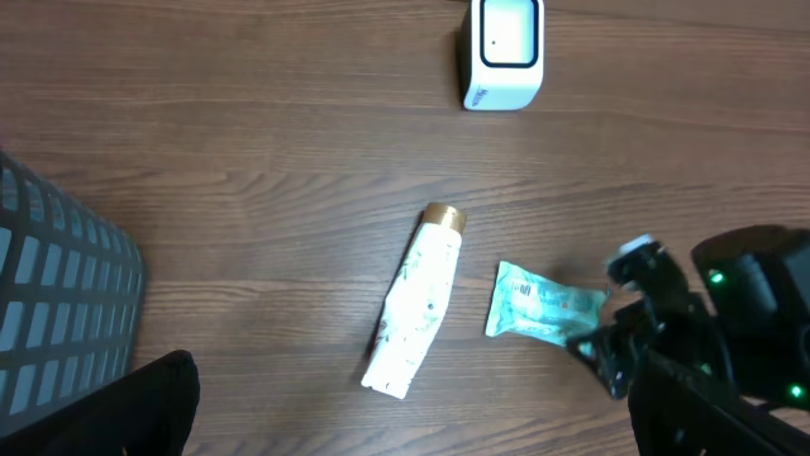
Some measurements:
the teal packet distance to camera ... 0.480 m
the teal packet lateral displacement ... 0.156 m right
